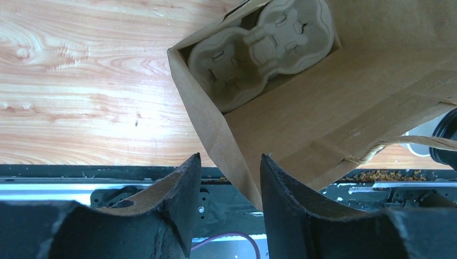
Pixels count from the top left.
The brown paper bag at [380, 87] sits 153 millimetres from the gripper's fingertips.
